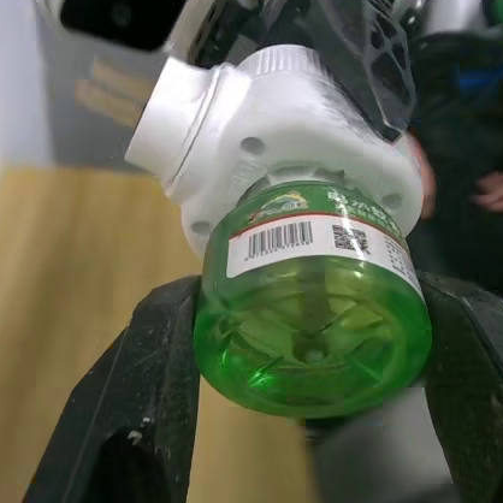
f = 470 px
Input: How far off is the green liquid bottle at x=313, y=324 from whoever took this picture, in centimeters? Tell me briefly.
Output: The green liquid bottle at x=313, y=324 has a depth from the camera of 8.1 cm.
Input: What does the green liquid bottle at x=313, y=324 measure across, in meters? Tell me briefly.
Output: For the green liquid bottle at x=313, y=324, the width is 0.039 m.
